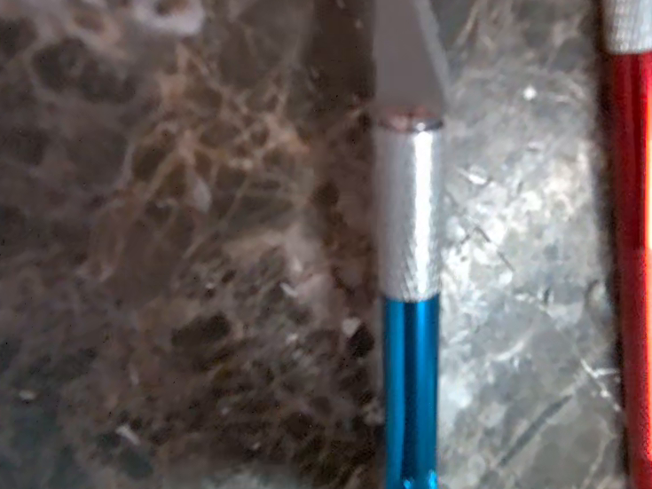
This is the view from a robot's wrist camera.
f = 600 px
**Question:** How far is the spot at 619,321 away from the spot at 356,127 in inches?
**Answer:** roughly 2.2 inches

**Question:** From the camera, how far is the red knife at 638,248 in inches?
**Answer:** roughly 3.3 inches

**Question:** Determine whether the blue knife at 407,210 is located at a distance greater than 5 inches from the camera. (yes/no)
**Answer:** no

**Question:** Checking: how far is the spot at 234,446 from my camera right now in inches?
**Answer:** roughly 3.8 inches

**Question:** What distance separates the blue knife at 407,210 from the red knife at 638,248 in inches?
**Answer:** roughly 1.5 inches

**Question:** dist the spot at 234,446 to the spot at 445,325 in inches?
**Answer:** roughly 1.4 inches

